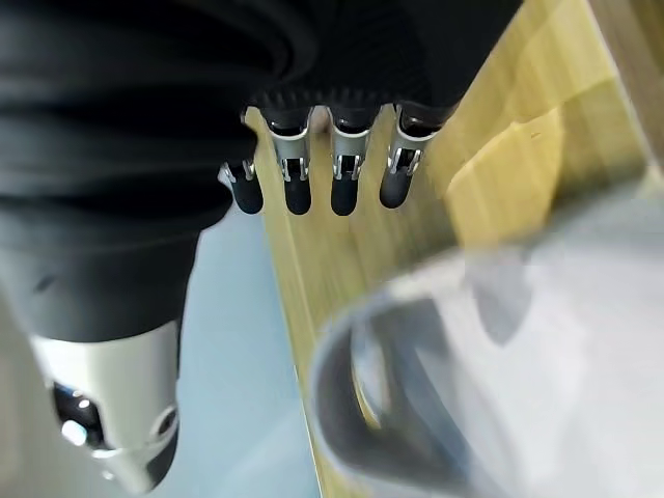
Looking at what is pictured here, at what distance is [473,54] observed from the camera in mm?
66

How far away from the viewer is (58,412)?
70mm

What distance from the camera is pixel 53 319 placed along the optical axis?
58 millimetres

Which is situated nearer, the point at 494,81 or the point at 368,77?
the point at 368,77

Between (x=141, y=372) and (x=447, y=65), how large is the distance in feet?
0.296

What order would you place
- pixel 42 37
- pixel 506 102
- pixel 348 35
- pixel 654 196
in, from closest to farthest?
1. pixel 42 37
2. pixel 348 35
3. pixel 654 196
4. pixel 506 102

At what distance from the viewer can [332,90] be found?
69 millimetres

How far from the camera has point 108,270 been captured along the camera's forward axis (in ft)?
0.180

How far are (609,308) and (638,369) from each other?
0.021m

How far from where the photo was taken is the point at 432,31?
0.191 feet

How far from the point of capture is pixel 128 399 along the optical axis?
0.234 feet

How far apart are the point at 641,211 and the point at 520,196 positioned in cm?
5.0

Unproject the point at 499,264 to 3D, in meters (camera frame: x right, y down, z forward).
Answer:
(0.074, 0.000, 0.133)

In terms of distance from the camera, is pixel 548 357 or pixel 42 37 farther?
pixel 548 357

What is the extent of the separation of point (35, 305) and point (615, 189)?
17.4 cm

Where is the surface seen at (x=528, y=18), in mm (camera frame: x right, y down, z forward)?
(86, -100, 132)

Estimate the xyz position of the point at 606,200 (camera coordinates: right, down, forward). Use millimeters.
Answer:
(105, -23, 118)

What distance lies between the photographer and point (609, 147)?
0.120 meters

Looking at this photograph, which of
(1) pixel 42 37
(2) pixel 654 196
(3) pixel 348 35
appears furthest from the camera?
(2) pixel 654 196

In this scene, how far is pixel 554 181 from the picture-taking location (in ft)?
0.450

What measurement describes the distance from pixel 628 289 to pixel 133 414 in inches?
5.83
